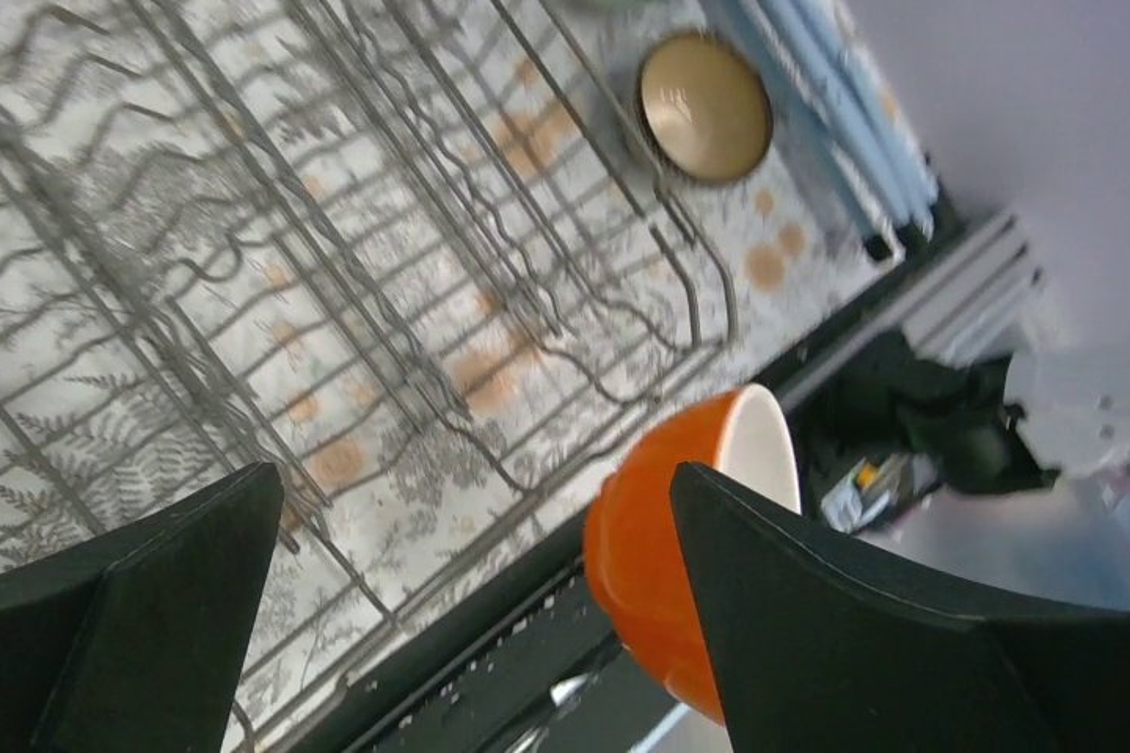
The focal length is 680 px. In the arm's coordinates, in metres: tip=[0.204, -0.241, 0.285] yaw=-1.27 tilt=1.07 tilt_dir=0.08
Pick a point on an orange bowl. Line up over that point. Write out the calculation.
Orange bowl: pixel (729, 435)
Spot straight below the gripper: (309, 479)
Offset right in the image ≈ 0.103 m
Offset up in the image ≈ 0.013 m
Image right, in the arm's axes = (cos(yaw), sin(yaw)) = (cos(-1.27), sin(-1.27)) = (0.296, -0.955)
Image up, in the arm's axes = (-sin(yaw), cos(yaw)) = (0.955, 0.296)
Move = offset right × image right + offset up × image up = 0.103 × (0.296, -0.955) + 0.013 × (0.955, 0.296) = (0.043, -0.095) m
Goal = tip + move = (0.204, -0.241) + (0.043, -0.095) = (0.247, -0.336) m
Distance to move = √(0.043² + (-0.095)²) = 0.104 m
Lined up before the move (within 0.02 m)? 0.104 ≥ 0.02, so no
